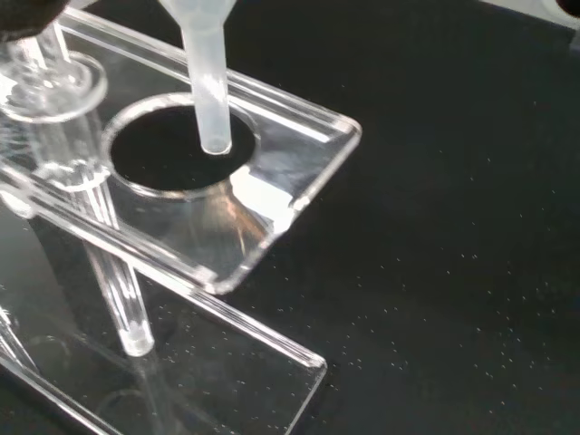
| camera depth of the spot at pixel (x=331, y=84) | 20 inches |
| camera depth of the spot at pixel (x=446, y=420) | 12 inches |
| camera depth of the spot at pixel (x=528, y=232) | 16 inches |
| camera depth of the spot at pixel (x=468, y=266) | 15 inches |
| camera depth of the spot at pixel (x=289, y=386) | 12 inches |
